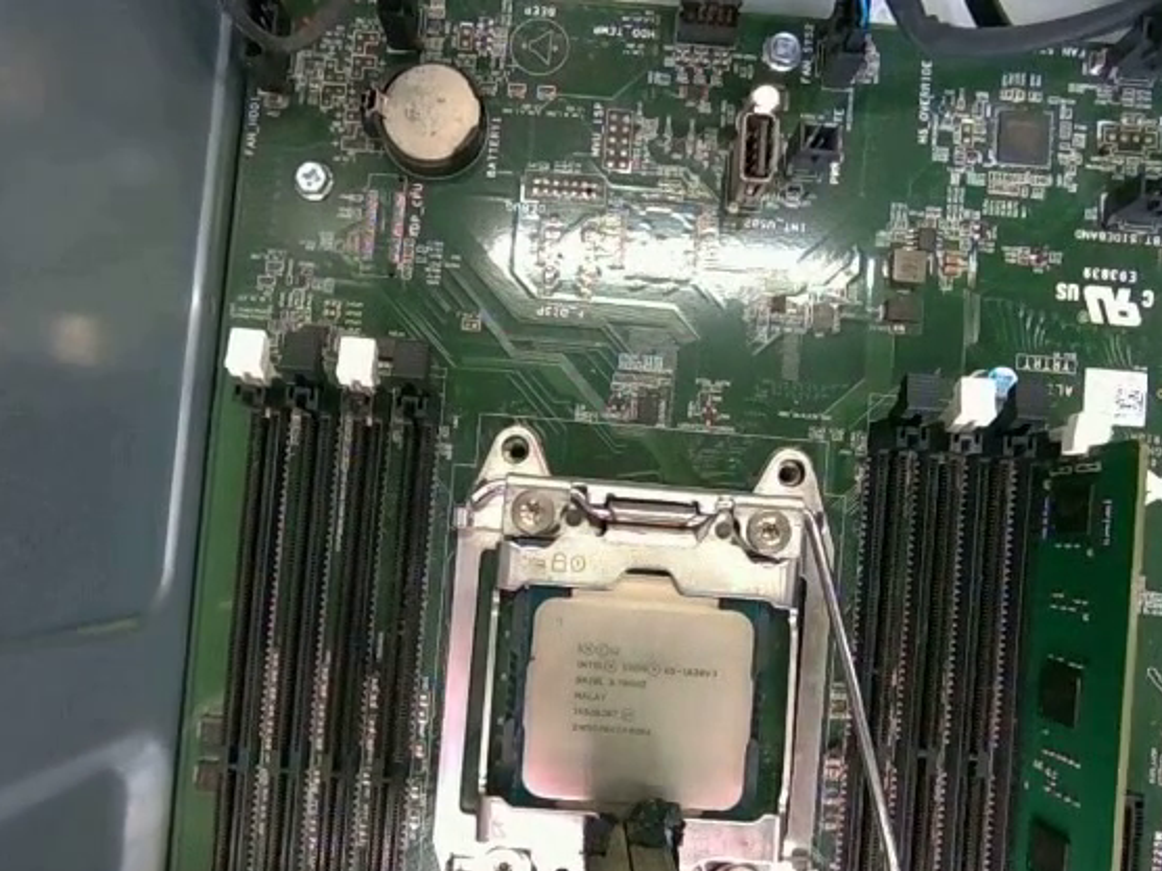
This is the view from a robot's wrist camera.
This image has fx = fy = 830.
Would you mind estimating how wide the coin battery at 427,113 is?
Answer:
0.022 m
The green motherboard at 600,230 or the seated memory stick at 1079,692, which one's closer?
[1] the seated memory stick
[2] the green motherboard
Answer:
[1]
